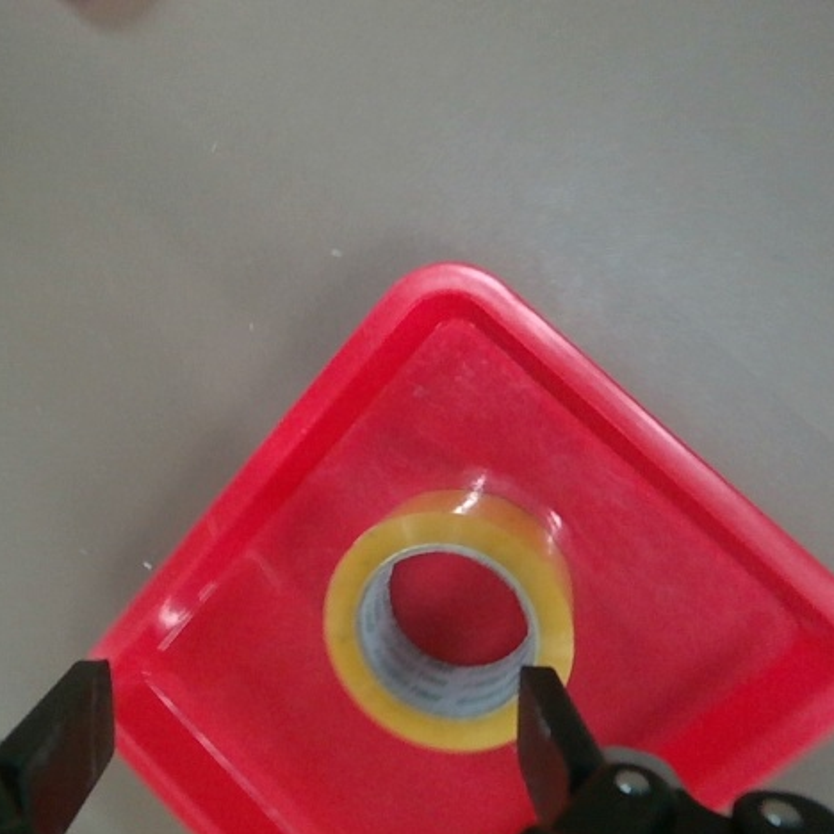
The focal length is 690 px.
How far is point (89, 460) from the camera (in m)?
0.408
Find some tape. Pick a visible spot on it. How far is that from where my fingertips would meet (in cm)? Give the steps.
Where the fingertips would meet: at (322, 681), depth ≈ 16.4 cm
Tape: at (441, 704), depth ≈ 31.9 cm
Ahead = object depth − fingertip depth = 31.9 − 16.4 = 15.5 cm
Right of the fingertips ≈ 4.5 cm
Down from the fingertips ≈ 6.7 cm
Total distance = √(ahead² + right² + down²) = √(15.5² + 4.5² + 6.7²) = 17.5 cm
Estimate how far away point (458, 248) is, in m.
0.331
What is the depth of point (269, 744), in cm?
39.7
